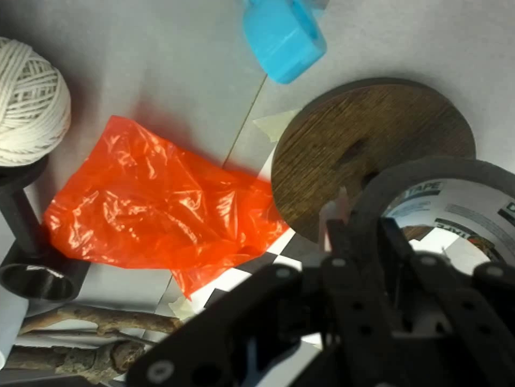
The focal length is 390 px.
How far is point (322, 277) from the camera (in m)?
0.122
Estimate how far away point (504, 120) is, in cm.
31.2
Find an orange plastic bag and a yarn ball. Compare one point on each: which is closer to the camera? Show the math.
Orange plastic bag: pixel (167, 204), depth: about 33.2 cm
Yarn ball: pixel (2, 102), depth: about 21.9 cm
Comparison: 21.9 < 33.2
Closer: yarn ball
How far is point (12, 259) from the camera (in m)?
0.344
